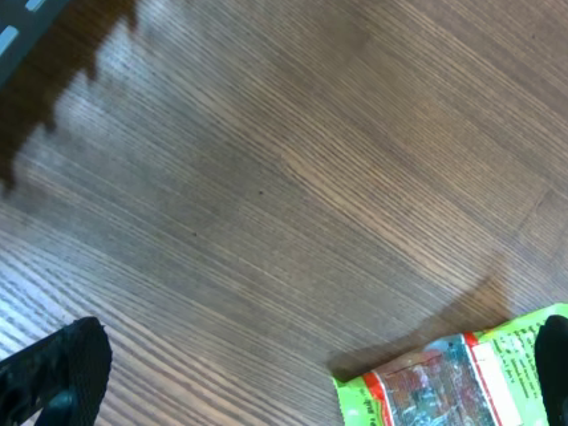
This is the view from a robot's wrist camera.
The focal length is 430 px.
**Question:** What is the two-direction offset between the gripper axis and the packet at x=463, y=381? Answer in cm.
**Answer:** right: 8.8cm, down: 15.6cm

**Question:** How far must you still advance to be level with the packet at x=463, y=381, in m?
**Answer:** 0.118m

